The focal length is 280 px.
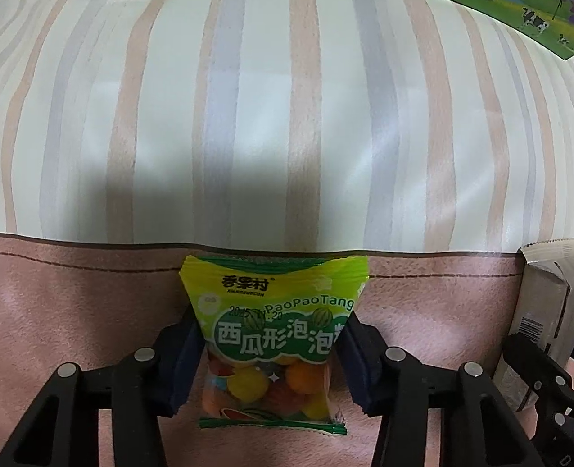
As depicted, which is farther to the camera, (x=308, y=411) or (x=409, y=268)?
(x=409, y=268)

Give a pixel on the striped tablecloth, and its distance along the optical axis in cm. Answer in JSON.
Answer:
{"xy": [266, 125], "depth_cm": 10.9}

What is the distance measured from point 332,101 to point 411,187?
0.051 meters

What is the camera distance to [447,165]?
112 millimetres

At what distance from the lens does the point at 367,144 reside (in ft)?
0.362

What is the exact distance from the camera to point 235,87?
106mm

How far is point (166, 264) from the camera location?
4.39 inches

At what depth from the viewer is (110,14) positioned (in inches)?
3.85

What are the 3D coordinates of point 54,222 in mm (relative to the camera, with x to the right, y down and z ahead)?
(-122, -5, 106)

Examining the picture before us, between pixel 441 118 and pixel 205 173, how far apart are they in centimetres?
11.3

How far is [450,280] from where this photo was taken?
119 mm

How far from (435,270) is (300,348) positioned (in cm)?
7.6

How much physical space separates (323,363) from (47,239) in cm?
14.9

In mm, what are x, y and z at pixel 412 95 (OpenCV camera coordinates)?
(60, -63, 108)

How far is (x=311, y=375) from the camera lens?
87 millimetres

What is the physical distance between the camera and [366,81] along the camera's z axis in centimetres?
10.7
